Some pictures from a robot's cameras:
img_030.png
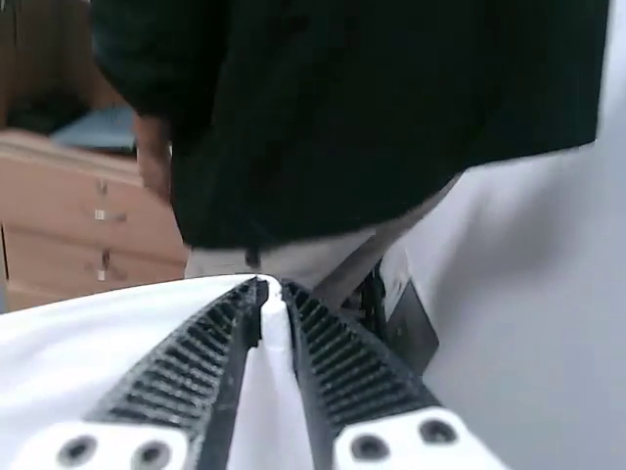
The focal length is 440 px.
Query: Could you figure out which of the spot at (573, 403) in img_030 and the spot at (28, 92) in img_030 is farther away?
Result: spot at (28, 92) in img_030
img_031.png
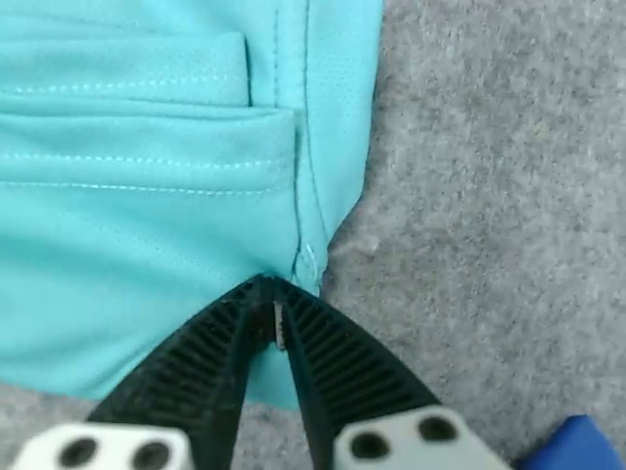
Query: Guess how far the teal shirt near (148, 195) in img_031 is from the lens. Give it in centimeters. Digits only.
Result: 12.1
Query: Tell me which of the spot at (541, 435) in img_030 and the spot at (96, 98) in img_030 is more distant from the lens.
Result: spot at (96, 98) in img_030
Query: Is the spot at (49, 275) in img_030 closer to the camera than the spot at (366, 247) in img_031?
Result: No
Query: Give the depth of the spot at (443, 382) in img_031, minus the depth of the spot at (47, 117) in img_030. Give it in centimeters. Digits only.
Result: -77.6
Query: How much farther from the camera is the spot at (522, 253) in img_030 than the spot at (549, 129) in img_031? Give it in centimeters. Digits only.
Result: 46.6
